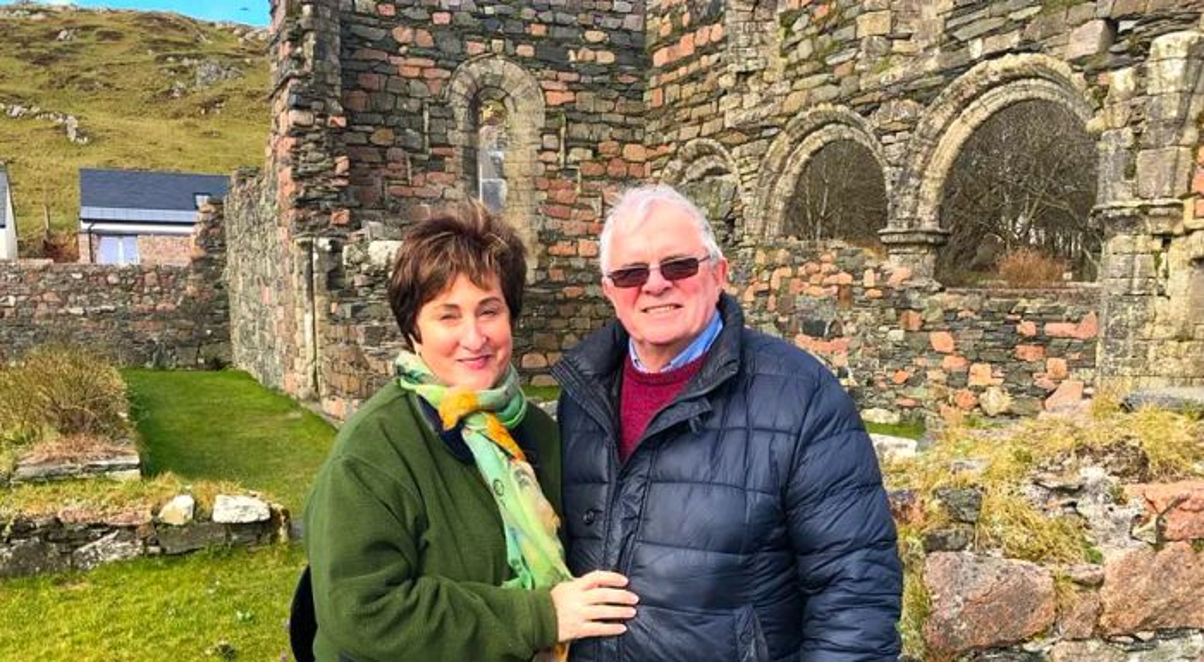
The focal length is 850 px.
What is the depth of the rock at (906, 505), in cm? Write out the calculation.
Edge pixels: (890, 510), (924, 510)
True size: about 14.4 cm
Apparent size = 924 - 890 = 34 px
Distance = focal length * true size / apparent size = 850 * 14.4 / 34 = 360.0 cm
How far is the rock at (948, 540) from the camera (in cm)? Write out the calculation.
Edge pixels: (922, 540), (973, 537)
True size: about 20.4 cm
Apparent size = sqrt((973 - 922)^2 + (540 - 537)^2) = 51 px
Distance = focal length * true size / apparent size = 850 * 20.4 / 51 = 340.0 cm
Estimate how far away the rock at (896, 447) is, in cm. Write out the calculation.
Edge pixels: (872, 445), (918, 451)
True size: about 34.4 cm
Apparent size = sqrt((918 - 872)^2 + (451 - 445)^2) = 46 px
Distance = focal length * true size / apparent size = 850 * 34.4 / 46 = 635.7 cm
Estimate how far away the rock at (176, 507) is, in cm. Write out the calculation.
Edge pixels: (157, 513), (194, 513)
True size: about 25.7 cm
Apparent size = 194 - 157 = 37 px
Distance = focal length * true size / apparent size = 850 * 25.7 / 37 = 590.4 cm
